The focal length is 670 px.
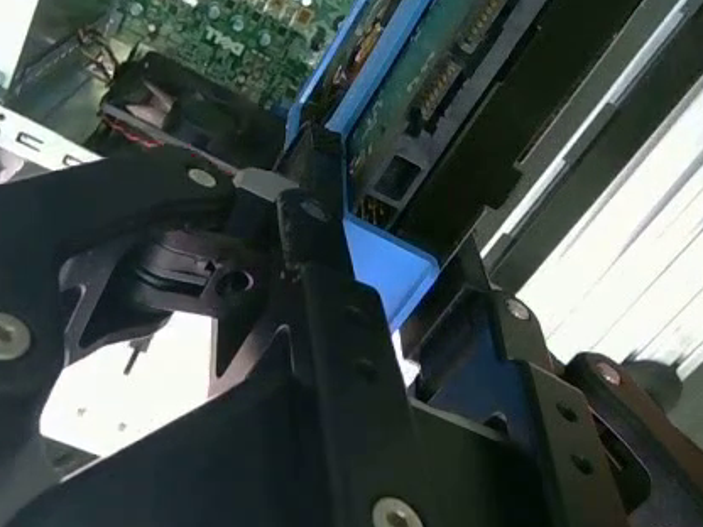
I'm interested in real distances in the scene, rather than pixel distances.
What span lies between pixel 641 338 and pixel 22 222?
580 millimetres

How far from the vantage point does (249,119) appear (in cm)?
37.7

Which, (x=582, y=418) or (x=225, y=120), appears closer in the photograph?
(x=582, y=418)

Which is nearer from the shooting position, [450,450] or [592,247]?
[450,450]

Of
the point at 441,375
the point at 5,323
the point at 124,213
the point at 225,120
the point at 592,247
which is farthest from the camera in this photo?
the point at 592,247

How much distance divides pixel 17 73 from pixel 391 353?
0.283 metres

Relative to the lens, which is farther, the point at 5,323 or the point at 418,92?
the point at 418,92

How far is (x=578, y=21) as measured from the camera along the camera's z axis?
11.5 centimetres

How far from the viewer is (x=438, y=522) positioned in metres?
0.066

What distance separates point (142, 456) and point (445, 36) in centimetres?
9.3

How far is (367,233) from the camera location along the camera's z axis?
12.0 cm

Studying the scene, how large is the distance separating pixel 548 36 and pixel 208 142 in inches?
9.46

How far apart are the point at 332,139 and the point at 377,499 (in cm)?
9.6

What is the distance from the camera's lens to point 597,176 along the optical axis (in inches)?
11.98

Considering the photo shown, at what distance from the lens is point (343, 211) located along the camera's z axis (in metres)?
0.120

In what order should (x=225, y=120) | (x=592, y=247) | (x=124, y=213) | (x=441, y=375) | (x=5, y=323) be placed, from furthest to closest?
1. (x=592, y=247)
2. (x=225, y=120)
3. (x=441, y=375)
4. (x=124, y=213)
5. (x=5, y=323)

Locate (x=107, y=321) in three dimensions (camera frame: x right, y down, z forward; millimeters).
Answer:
(-36, 9, 100)

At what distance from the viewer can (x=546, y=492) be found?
0.080 metres

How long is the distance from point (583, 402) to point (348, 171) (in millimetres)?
68

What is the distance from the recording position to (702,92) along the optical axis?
465mm

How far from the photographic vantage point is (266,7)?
0.412 meters

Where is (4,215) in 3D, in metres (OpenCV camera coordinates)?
(-0.042, -0.006, 0.080)

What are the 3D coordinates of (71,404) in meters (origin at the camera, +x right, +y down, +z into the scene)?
(-0.259, 0.131, 0.619)
